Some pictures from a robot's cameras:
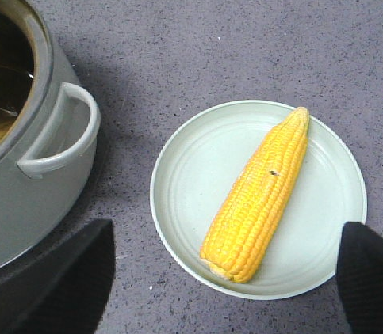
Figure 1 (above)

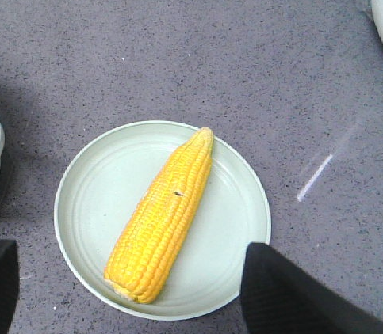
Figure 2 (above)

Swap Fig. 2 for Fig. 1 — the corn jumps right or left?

right

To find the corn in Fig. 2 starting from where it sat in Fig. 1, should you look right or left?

left

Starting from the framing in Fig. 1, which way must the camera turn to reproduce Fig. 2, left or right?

right

